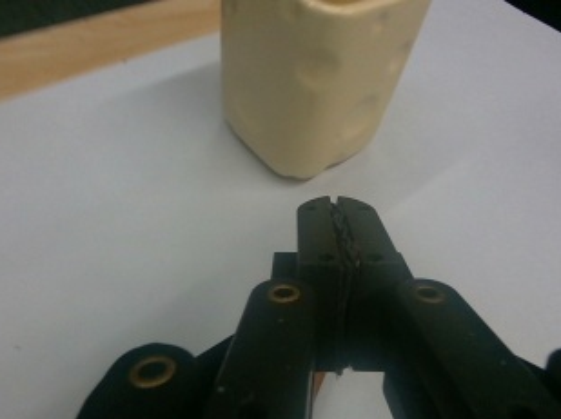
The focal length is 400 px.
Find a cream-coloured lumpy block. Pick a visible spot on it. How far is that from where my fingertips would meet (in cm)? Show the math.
Where the fingertips would meet: pixel (329, 244), depth: about 11.4 cm
Cream-coloured lumpy block: pixel (316, 51), depth: about 16.8 cm
Forward = object depth - fingertip depth = 16.8 - 11.4 = 5.4 cm
Right of the fingertips: about -0.1 cm
Down from the fingertips: about -7.9 cm
Distance = sqrt(forward^2 + right^2 + down^2) = sqrt(5.4^2 + (-0.1)^2 + (-7.9)^2) = 9.6 cm
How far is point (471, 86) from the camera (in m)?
0.334
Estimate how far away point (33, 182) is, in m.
0.219
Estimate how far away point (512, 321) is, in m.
0.213
